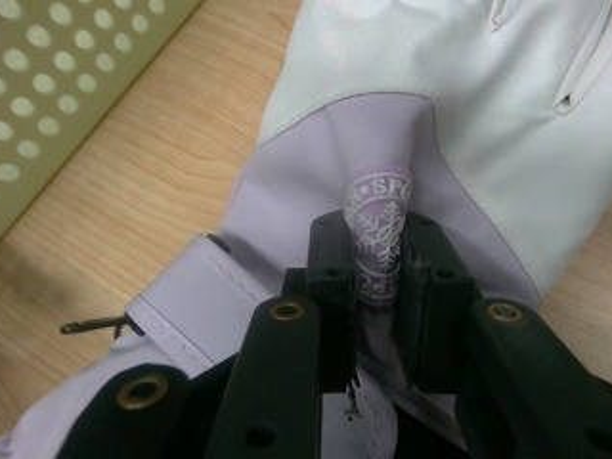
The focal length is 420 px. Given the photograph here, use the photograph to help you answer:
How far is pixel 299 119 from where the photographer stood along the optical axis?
9.9 cm

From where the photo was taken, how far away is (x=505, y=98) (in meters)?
0.087

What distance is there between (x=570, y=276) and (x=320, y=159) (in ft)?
0.361

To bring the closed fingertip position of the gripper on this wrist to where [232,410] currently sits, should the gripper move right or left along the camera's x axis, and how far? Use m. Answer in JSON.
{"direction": "left", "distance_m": 0.024}

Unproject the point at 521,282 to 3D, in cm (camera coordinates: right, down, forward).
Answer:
(5.1, 1.3, 9.6)

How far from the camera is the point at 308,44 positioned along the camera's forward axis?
10.0 cm

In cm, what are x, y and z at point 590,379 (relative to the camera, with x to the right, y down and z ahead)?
(3.7, 2.0, 5.2)

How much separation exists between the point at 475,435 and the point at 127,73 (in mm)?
248

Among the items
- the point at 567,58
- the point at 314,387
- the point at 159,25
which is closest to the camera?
the point at 314,387

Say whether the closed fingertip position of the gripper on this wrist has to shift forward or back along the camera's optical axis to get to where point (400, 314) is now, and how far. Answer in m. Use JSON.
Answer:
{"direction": "back", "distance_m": 0.023}

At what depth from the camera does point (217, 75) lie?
0.767 feet

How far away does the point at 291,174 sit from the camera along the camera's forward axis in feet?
0.366

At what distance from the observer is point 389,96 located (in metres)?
0.086

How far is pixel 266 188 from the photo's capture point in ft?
0.402

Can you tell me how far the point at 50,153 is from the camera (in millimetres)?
224

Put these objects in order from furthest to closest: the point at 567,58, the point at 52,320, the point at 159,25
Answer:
1. the point at 159,25
2. the point at 52,320
3. the point at 567,58

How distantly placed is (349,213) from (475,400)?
0.147 ft

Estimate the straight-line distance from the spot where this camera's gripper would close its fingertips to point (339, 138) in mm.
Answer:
34

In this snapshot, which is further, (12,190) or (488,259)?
(12,190)

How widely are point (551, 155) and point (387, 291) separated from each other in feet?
0.151

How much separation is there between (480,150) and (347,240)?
1.42 inches

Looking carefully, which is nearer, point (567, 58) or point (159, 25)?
point (567, 58)

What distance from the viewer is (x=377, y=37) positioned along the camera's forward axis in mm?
91

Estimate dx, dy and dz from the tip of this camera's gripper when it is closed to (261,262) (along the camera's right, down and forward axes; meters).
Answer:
(-0.030, 0.004, 0.024)

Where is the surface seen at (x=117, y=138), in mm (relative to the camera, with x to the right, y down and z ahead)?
(-103, -50, 234)

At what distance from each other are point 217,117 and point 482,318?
187mm

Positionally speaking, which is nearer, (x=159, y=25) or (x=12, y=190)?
(x=12, y=190)
